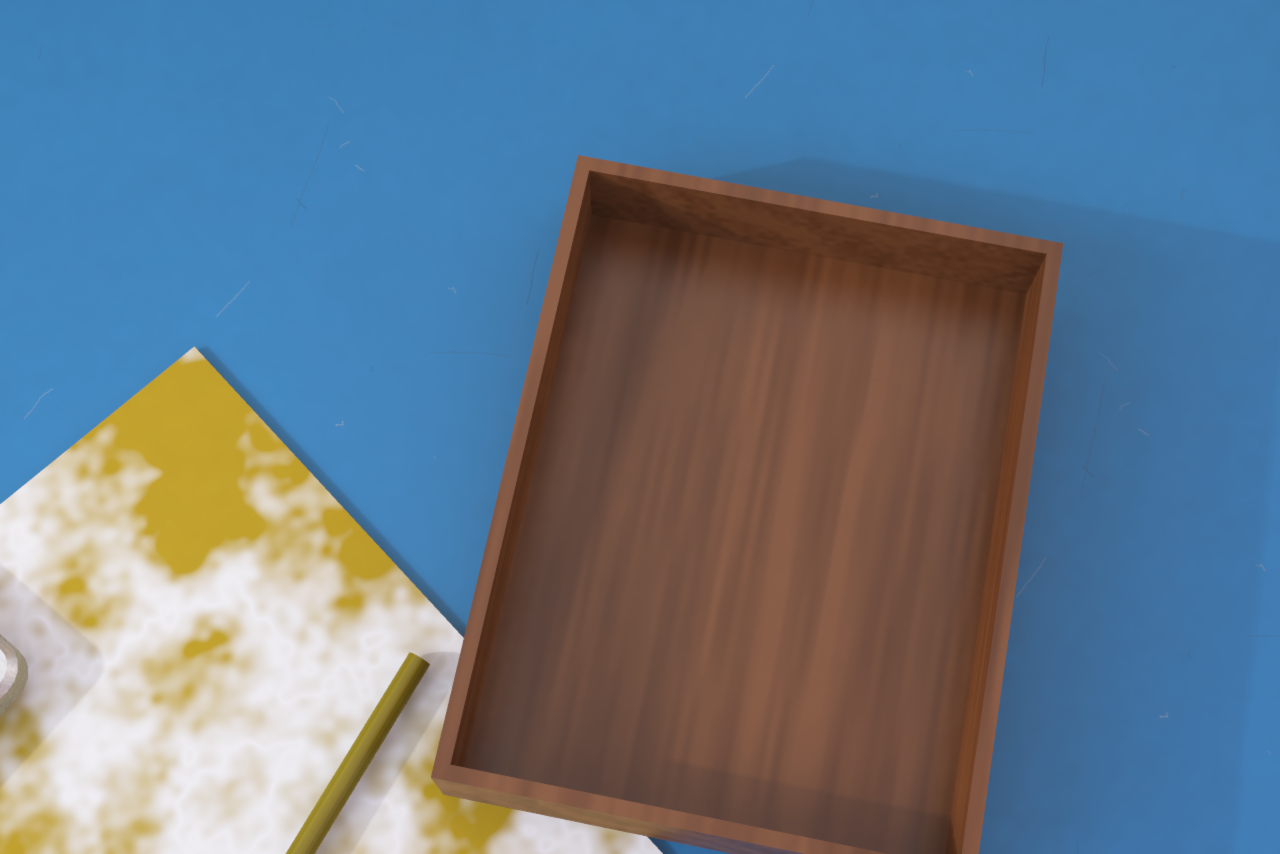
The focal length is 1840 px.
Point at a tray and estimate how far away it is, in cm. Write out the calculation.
Location: (757, 523)
Edge pixels: (502, 476), (1017, 570)
Apparent span = sqrt((1017 - 502)^2 + (570 - 476)^2) = 524 px
Real span ≈ 12.4 cm
Depth = focal length * real span / apparent span = 1840 * 12.4 / 524 = 43.5 cm
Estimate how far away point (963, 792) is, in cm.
43.0
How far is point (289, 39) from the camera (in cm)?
51.7
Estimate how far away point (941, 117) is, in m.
0.510
